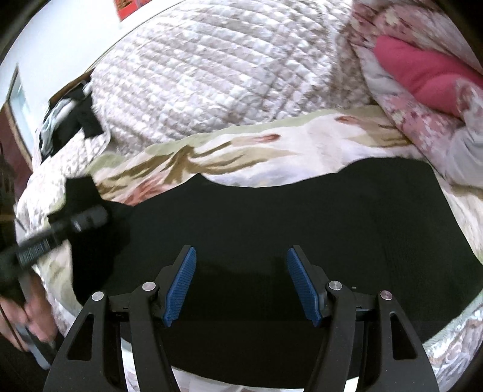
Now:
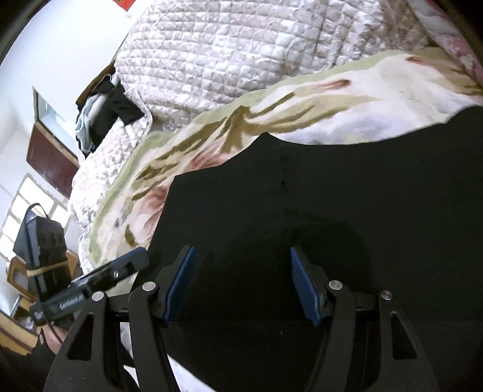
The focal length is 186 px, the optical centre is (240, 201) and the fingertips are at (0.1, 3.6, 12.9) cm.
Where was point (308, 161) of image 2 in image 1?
[228, 197]
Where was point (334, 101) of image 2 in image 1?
[259, 153]
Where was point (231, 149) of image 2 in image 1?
[172, 182]
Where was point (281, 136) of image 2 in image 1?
[211, 177]
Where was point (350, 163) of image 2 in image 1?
[253, 201]
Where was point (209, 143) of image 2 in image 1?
[155, 173]
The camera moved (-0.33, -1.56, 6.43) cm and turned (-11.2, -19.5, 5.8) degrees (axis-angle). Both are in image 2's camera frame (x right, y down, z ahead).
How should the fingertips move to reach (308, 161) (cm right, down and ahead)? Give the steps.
In image 1: (228, 197)
Lens distortion: too large to triangulate
Depth ≈ 14.5 cm
Right of the camera ≈ 5.7 cm
Down from the camera ≈ -3.4 cm
From the fingertips = (right, down, depth) − fingertips = (5.7, -3.4, 14.5) − (0.1, 3.6, 12.9) = (5.6, -7.0, 1.6) cm
Between the fingers? no
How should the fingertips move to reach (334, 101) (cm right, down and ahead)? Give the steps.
In image 1: (259, 153)
Lens distortion: too large to triangulate
Depth ≈ 18.1 cm
Right of the camera ≈ 11.5 cm
Down from the camera ≈ -12.2 cm
From the fingertips = (right, down, depth) − fingertips = (11.5, -12.2, 18.1) − (0.1, 3.6, 12.9) = (11.4, -15.8, 5.2) cm
Between the fingers? no
